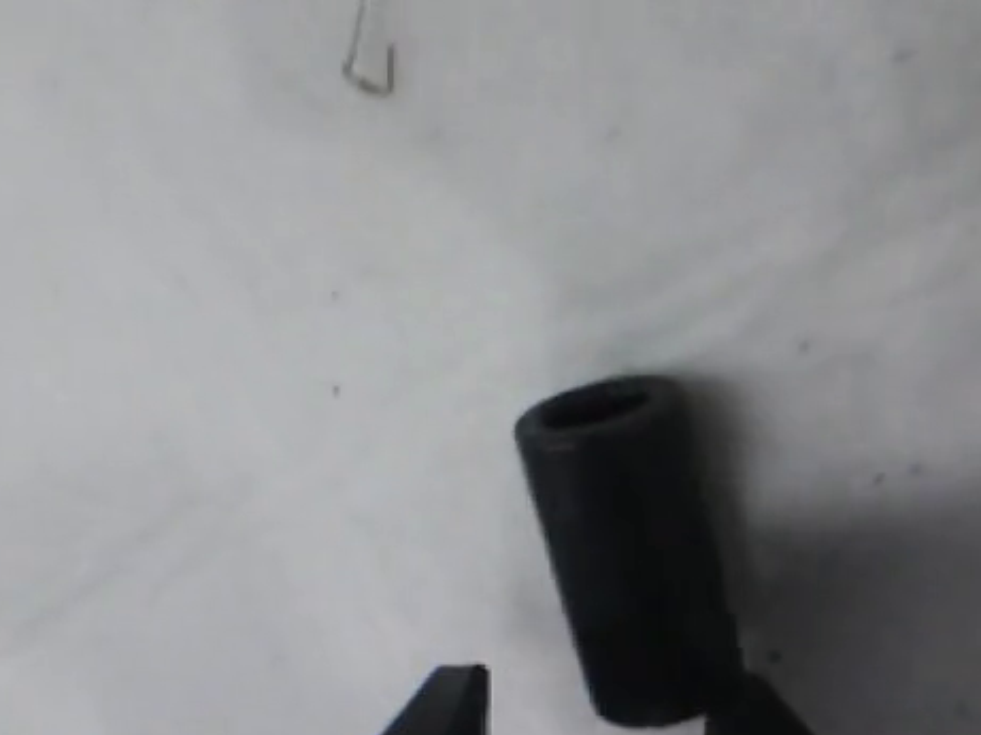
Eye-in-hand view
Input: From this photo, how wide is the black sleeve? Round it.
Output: That'd be about 2 centimeters.
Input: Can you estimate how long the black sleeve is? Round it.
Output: That's around 4 centimeters.
